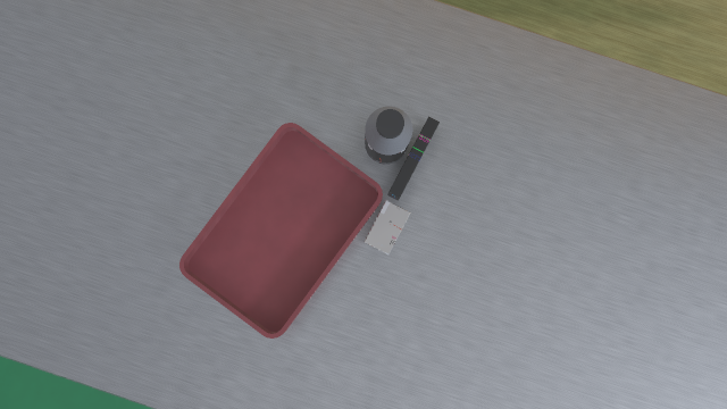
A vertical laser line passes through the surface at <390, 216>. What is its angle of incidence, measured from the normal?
0°.
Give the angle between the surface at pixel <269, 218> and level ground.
0°.
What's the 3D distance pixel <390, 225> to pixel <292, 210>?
0.122 m.
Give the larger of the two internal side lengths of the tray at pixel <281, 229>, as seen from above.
0.216 m.
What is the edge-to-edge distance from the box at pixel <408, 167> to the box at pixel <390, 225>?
0.007 m.
